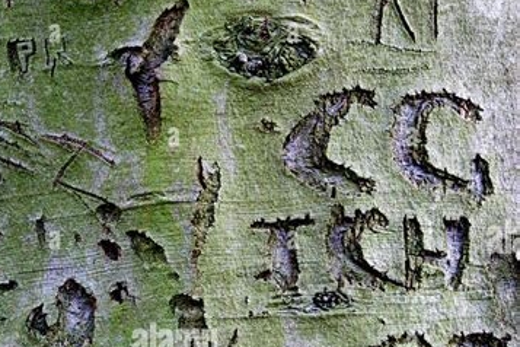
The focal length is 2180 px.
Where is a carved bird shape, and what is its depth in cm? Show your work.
Location: (152, 63)
Edge pixels: (149, 137), (175, 3)
Size in pixels = √((175 - 149)² + (137 - 3)²) = 136 px
Actual size ≈ 9.8 cm
Depth = focal length · actual size / size in pixels = 2180 · 9.8 / 136 = 157.1 cm
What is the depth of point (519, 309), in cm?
157.1
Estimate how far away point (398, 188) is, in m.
1.560
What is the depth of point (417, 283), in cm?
155.1
